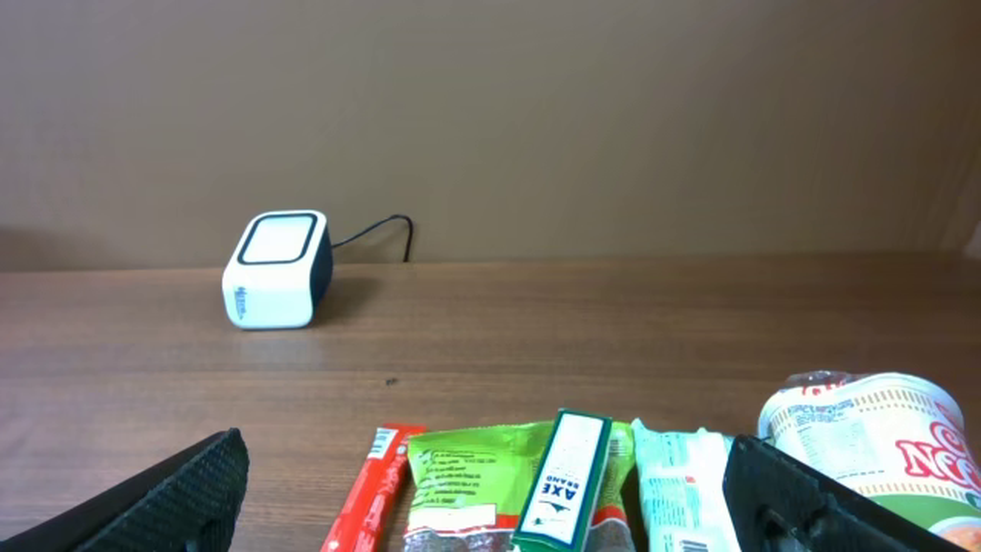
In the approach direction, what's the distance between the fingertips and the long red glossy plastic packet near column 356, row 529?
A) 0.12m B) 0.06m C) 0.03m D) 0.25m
A) 0.12m
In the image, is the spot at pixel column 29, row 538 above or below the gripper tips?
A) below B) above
A) below
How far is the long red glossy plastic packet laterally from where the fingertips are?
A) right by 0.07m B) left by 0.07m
B) left by 0.07m
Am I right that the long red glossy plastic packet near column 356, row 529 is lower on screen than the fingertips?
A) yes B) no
A) yes
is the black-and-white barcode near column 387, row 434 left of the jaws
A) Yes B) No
A) Yes
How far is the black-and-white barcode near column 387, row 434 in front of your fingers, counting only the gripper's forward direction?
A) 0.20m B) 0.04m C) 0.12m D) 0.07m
A) 0.20m
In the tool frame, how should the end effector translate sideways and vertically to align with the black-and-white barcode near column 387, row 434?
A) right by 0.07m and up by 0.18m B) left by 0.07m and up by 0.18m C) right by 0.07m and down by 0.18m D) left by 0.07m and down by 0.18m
D) left by 0.07m and down by 0.18m
